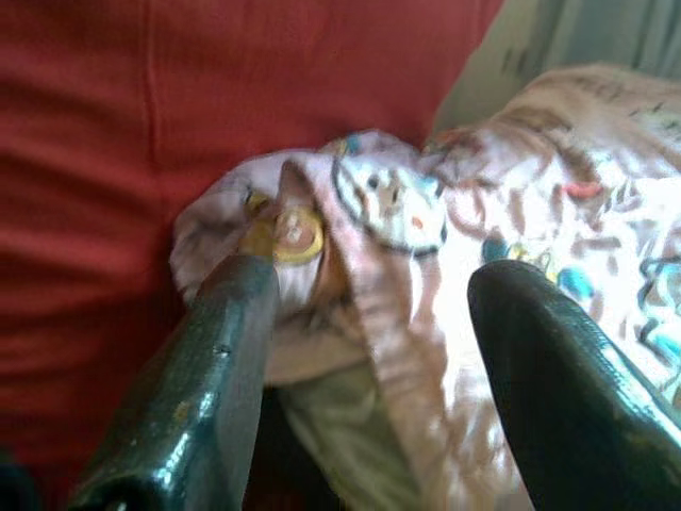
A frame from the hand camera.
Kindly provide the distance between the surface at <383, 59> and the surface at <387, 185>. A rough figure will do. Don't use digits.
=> twenty-three centimetres
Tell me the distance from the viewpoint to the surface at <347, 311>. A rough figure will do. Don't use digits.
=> forty-seven centimetres
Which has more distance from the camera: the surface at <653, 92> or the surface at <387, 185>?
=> the surface at <653, 92>
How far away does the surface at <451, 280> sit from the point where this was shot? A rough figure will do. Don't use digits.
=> forty-nine centimetres
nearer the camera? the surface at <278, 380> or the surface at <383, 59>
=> the surface at <278, 380>
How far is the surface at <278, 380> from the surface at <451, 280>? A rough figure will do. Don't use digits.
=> twenty-three centimetres
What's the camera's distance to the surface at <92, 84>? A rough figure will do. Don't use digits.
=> thirty-six centimetres
